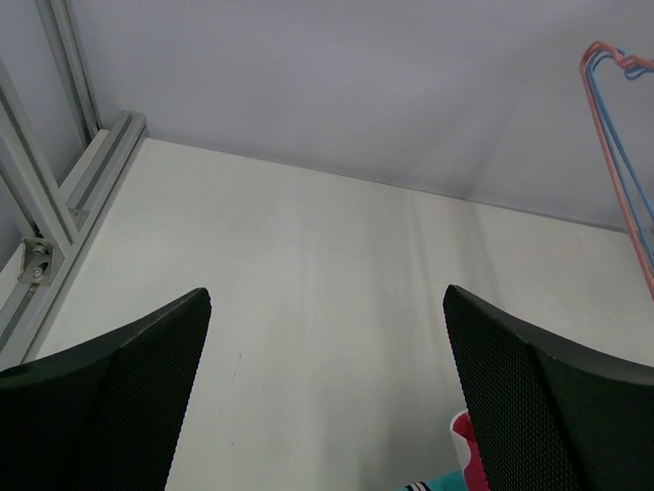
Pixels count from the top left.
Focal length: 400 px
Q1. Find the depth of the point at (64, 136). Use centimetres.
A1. Around 65.1 centimetres.

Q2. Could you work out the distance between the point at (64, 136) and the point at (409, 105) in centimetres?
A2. About 57.2 centimetres.

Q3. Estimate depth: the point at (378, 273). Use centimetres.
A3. The camera is 63.9 centimetres from the point at (378, 273).

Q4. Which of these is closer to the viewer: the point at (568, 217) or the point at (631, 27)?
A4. The point at (631, 27) sits closer.

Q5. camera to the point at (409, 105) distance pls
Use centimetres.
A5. It's about 66.6 centimetres away.

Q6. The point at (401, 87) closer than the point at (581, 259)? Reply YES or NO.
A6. YES

